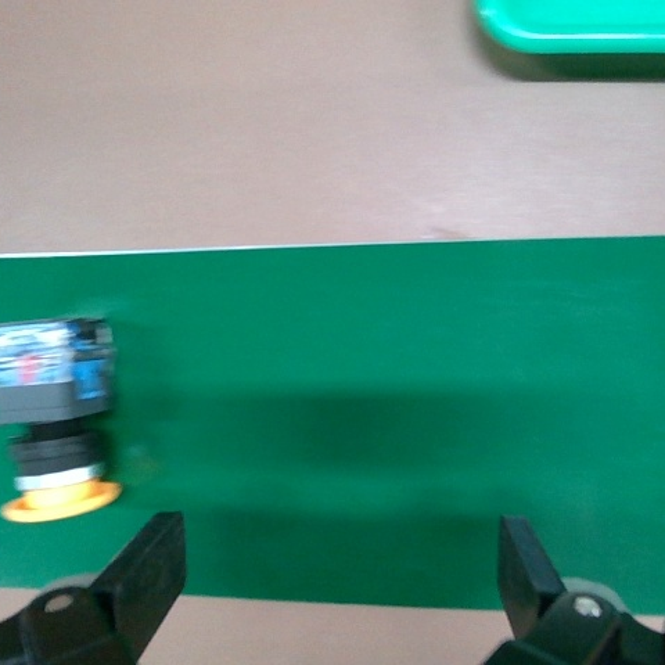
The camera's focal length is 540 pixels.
Robot, is the green tray at (x=531, y=27) under 18 inches from your finger tips? Yes.
